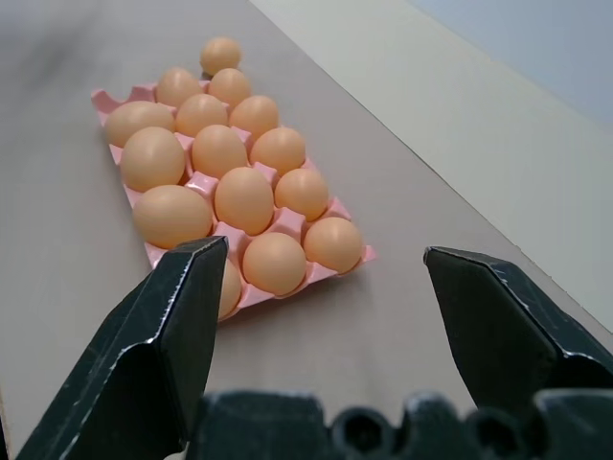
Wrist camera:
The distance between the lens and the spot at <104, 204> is 10.9 inches.
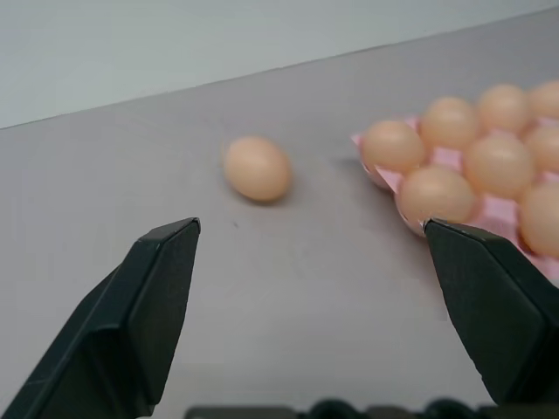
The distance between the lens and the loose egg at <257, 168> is 8.2 inches.
